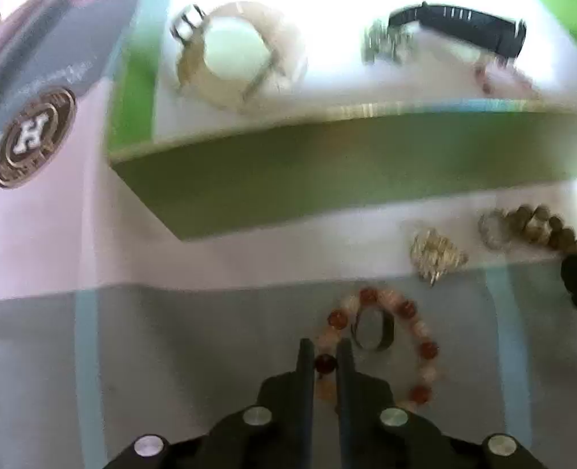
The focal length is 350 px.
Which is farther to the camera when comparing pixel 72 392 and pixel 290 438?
pixel 72 392

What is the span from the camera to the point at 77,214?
0.169 metres

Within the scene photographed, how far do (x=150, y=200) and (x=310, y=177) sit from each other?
0.058m

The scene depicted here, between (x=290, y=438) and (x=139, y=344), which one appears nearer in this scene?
(x=290, y=438)

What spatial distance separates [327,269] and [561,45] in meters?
0.247

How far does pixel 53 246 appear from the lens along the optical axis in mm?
164

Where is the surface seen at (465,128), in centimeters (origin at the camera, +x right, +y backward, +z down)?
(5.9, -10.6, -3.7)

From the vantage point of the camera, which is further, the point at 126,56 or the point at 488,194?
the point at 488,194

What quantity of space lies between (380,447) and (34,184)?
22.9 cm

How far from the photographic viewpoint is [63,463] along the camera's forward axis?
0.404ft

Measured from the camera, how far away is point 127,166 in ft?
0.317

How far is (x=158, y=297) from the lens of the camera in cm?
15.1

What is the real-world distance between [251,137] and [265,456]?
82 millimetres

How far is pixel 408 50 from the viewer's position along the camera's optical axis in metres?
0.187

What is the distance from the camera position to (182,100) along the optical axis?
19.0 cm

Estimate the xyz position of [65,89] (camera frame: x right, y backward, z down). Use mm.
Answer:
(-167, -206, -110)

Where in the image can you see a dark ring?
(371, 331)

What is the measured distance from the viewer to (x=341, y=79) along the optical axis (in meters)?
0.190

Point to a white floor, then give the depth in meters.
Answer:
[285,254], 0.156 meters
